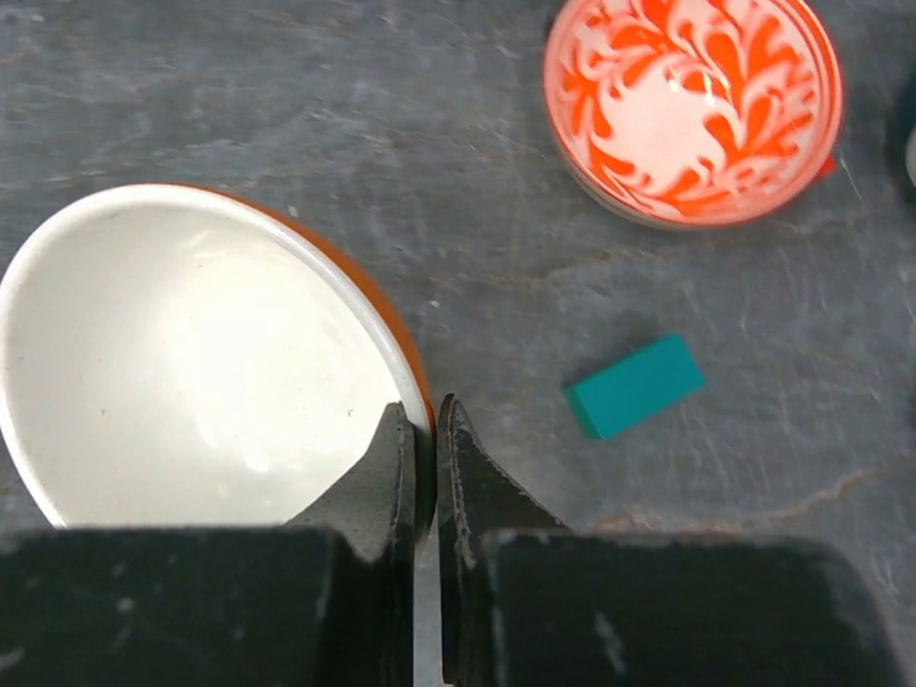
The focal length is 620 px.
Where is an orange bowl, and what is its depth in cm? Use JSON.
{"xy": [694, 85], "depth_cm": 27.6}
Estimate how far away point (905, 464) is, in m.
0.27
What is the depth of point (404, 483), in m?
0.10
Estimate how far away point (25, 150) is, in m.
0.29
